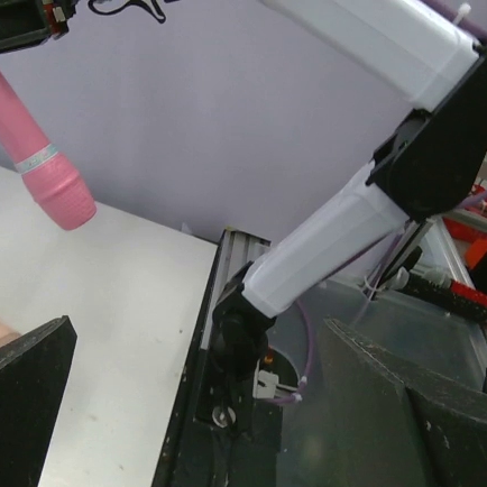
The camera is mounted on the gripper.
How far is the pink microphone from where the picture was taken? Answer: In camera coordinates, the pink microphone has a depth of 34.2 centimeters.
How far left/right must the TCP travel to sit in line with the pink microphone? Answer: To line the gripper up with the pink microphone, it needs to move 11.7 centimeters to the left.
